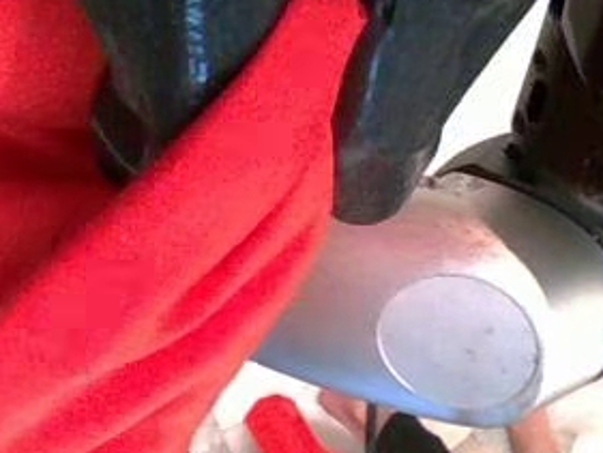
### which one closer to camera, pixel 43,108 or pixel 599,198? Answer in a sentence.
When pixel 43,108 and pixel 599,198 are compared by distance to the camera, the closer is pixel 43,108.

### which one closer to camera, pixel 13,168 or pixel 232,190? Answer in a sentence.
When pixel 13,168 and pixel 232,190 are compared by distance to the camera, the closer is pixel 232,190.

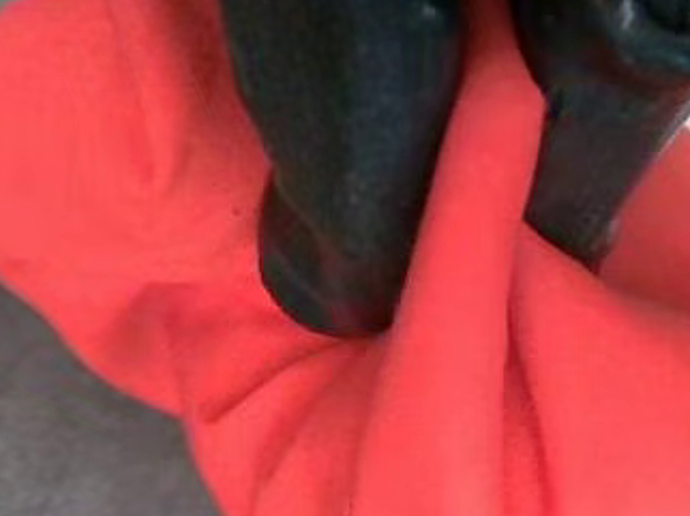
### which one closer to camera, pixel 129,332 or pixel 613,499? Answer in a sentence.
When pixel 129,332 and pixel 613,499 are compared by distance to the camera, the closer is pixel 613,499.

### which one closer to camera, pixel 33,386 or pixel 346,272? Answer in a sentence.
When pixel 33,386 and pixel 346,272 are compared by distance to the camera, the closer is pixel 346,272.

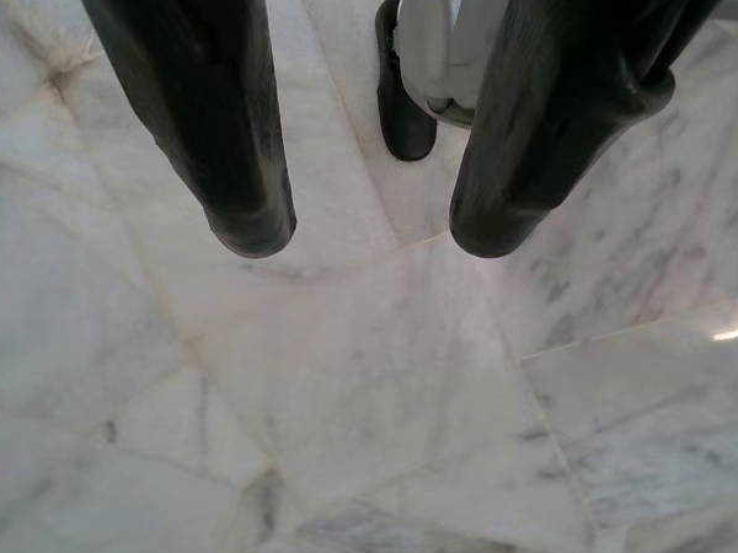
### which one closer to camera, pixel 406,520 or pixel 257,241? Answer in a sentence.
When pixel 406,520 and pixel 257,241 are compared by distance to the camera, the closer is pixel 257,241.

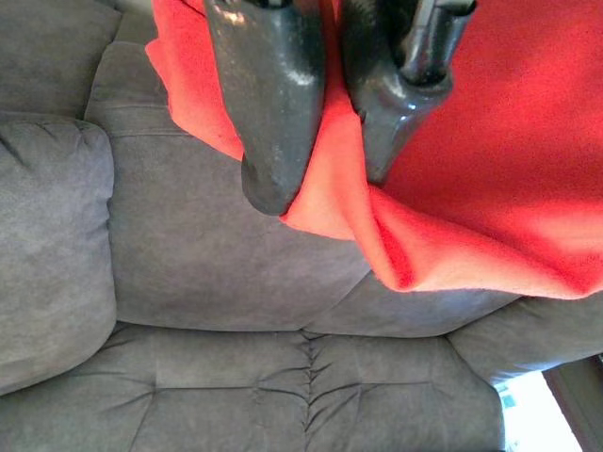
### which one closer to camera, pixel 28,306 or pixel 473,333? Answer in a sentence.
When pixel 28,306 and pixel 473,333 are compared by distance to the camera, the closer is pixel 28,306.

